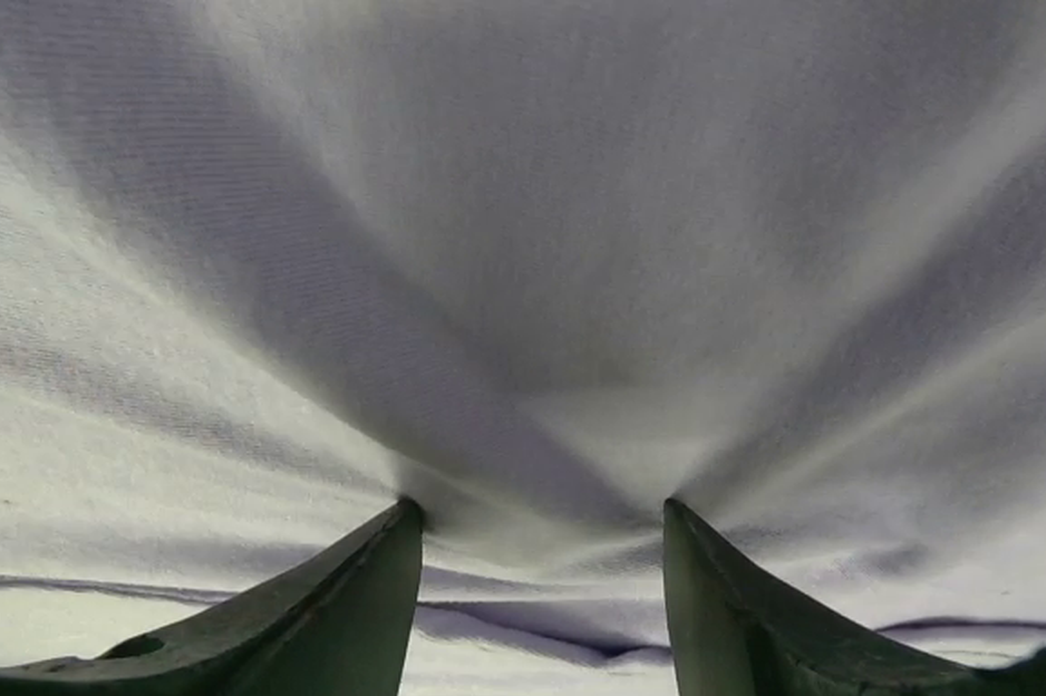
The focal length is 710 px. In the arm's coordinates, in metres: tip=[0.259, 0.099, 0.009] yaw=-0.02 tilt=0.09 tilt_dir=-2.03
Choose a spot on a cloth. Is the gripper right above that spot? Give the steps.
Cloth: pixel (537, 267)
Where the gripper would land: (540, 519)
Error right in the image ≈ 0.003 m
Error up in the image ≈ 0.071 m
Image right, in the arm's axes = (cos(yaw), sin(yaw)) = (cos(-0.02), sin(-0.02)) = (1.000, -0.020)
Image up, in the arm's axes = (-sin(yaw), cos(yaw)) = (0.020, 1.000)
Move = error right × image right + error up × image up = 0.003 × (1.000, -0.020) + 0.071 × (0.020, 1.000) = (0.004, 0.071) m
Goal = tip + move = (0.259, 0.099) + (0.004, 0.071) = (0.263, 0.170) m
Distance to move = √(0.004² + 0.071²) = 0.071 m
Lined up (within 0.02 m)? 0.071 ≥ 0.02, so no
